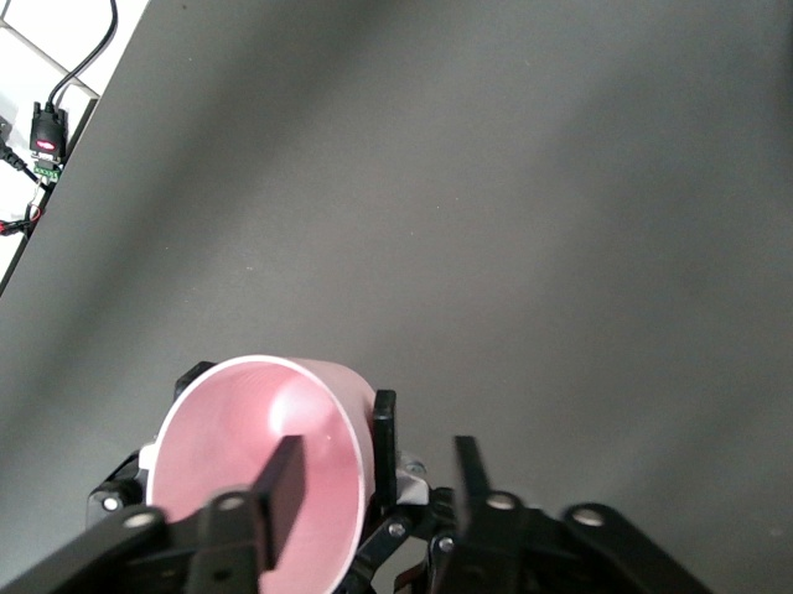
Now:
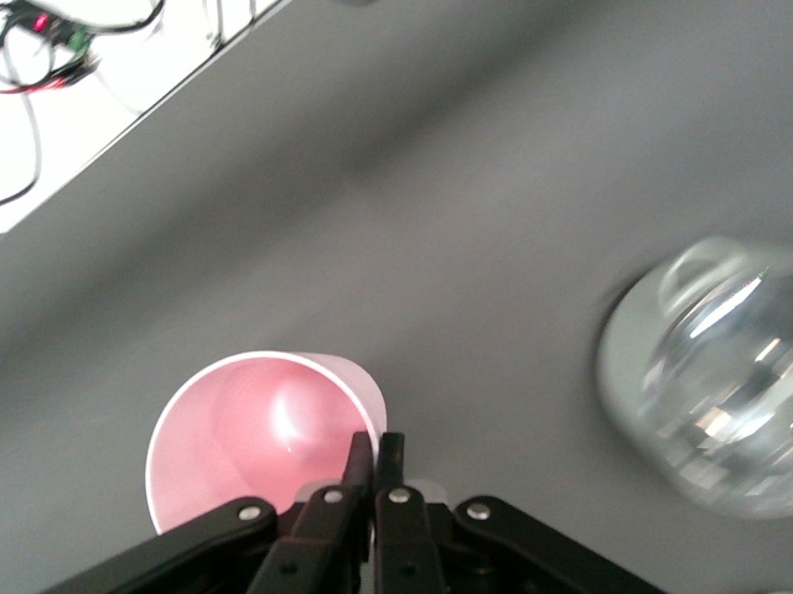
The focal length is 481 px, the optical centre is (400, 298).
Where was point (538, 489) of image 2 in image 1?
[744, 229]
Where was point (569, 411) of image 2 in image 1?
[776, 120]
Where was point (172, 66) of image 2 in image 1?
out of view
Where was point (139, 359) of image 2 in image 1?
[271, 190]
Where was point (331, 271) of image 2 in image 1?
[456, 22]
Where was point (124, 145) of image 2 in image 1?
out of view
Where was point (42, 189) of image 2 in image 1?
[126, 25]
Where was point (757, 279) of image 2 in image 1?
out of view
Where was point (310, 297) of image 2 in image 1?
[438, 62]
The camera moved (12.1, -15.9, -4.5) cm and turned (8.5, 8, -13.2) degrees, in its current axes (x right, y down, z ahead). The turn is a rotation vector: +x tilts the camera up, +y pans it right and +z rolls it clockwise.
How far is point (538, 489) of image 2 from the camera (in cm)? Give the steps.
In image 1: (744, 229)
Lens distortion: small
Without the rotation = (744, 229) rotated by (-8.5, -8, 13.2) degrees = (650, 369)
Disparity in y = 369 - 489 = -120 px
Pixels from centre = 369 - 298 = 71 px
Depth = (focal length * move down - pixels from centre * move ahead) / disparity = (481 * (-15.9) - 71 * (-4.5)) / (-120) = (-7647.9 - (-319.5)) / (-120) = -7328.4 / (-120) = 61.1 cm
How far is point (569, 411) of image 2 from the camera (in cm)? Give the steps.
In image 1: (776, 120)
Lens distortion: small
Without the rotation = (776, 120) rotated by (-8.5, -8, 13.2) degrees = (688, 281)
Disparity in y = 281 - 411 = -130 px
Pixels from centre = 281 - 298 = -17 px
Depth = (focal length * move down - pixels from centre * move ahead) / disparity = (481 * (-15.9) - (-17) * (-4.5)) / (-130) = (-7647.9 - 76.5) / (-130) = -7724.4 / (-130) = 59.4 cm
